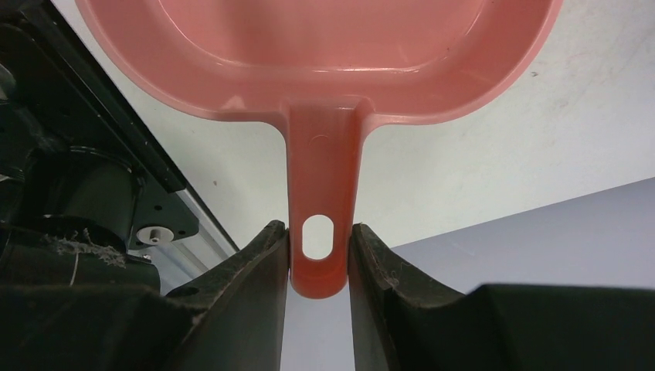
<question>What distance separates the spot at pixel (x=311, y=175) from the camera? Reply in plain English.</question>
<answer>Estimated at 11 centimetres.</answer>
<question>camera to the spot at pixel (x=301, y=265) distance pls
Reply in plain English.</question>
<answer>13 centimetres from the camera.</answer>
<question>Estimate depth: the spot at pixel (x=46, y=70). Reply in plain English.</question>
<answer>Approximately 18 centimetres.</answer>
